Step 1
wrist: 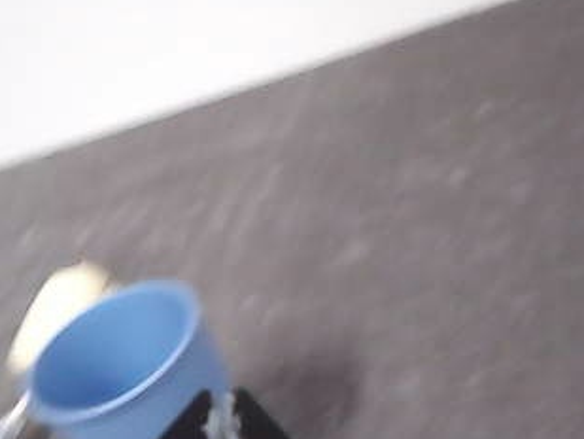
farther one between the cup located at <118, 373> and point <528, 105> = point <528, 105>
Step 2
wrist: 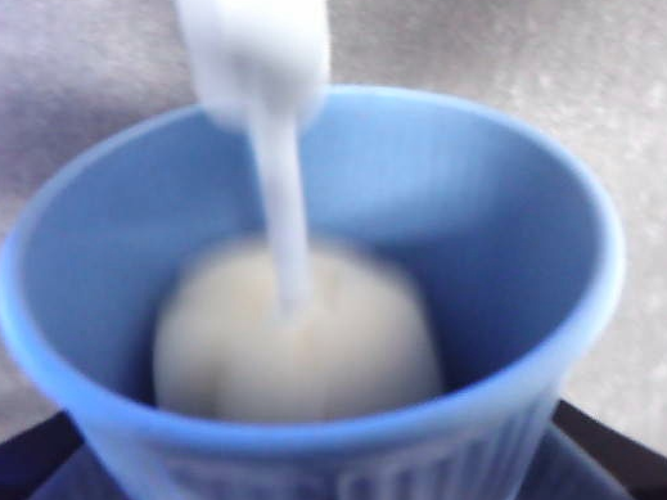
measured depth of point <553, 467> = 3.4 inches
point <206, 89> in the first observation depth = 33.5 inches
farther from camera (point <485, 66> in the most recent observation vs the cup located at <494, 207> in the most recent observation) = point <485, 66> in the most recent observation
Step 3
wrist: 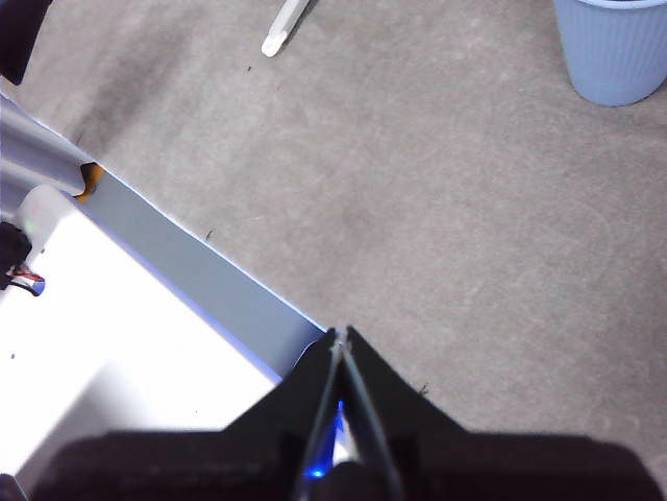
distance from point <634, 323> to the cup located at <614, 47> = 5.8 inches
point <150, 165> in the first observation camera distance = 30.8 inches
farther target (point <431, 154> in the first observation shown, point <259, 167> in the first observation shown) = point <259, 167> in the first observation shown
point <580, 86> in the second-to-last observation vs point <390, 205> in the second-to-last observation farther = point <580, 86> in the second-to-last observation
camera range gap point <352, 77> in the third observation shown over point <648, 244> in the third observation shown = 4.4 inches
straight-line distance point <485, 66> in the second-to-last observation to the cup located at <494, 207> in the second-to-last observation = 4.9 inches
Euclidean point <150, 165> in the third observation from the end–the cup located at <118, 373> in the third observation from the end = 16.0 inches
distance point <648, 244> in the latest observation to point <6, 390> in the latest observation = 21.5 inches
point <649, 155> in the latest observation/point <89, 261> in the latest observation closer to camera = point <649, 155> in the latest observation
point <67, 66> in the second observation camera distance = 5.0 inches
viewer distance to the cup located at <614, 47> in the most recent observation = 9.2 inches
